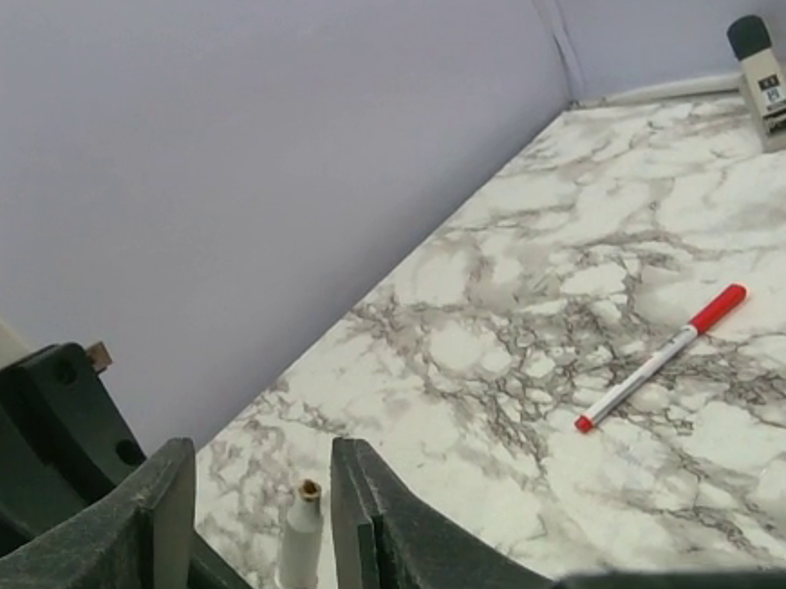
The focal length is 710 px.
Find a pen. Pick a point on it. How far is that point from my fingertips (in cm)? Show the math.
Where the fingertips would meet: at (263, 450), depth ≈ 14.9 cm
Pen: at (736, 291), depth ≈ 46.2 cm
Forward = object depth − fingertip depth = 46.2 − 14.9 = 31.3 cm
Right of the fingertips ≈ 29.5 cm
Down from the fingertips ≈ -6.5 cm
Distance = √(forward² + right² + down²) = √(31.3² + 29.5² + (-6.5)²) = 43.5 cm
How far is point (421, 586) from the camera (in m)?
0.07
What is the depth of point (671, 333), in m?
0.48
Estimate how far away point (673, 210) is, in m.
0.58
